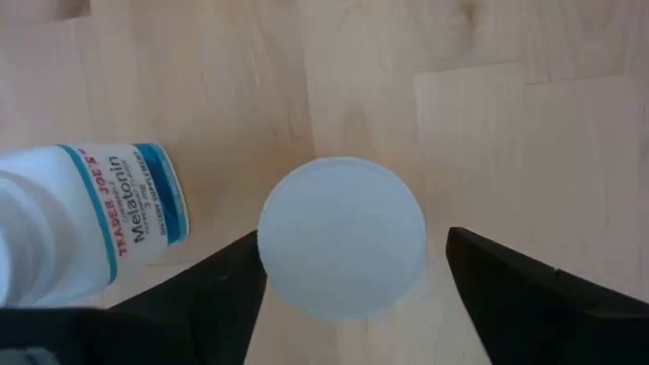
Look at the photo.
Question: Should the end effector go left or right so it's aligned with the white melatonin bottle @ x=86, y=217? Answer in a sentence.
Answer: For alignment with the white melatonin bottle @ x=86, y=217, the direction of travel is left.

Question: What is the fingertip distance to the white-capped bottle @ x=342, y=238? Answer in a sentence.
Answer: From the fingertips, the distance to the white-capped bottle @ x=342, y=238 comes to 0.025 m.

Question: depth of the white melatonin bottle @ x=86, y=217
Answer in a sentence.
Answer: Looking through the camera, the white melatonin bottle @ x=86, y=217 is about 0.097 m away.

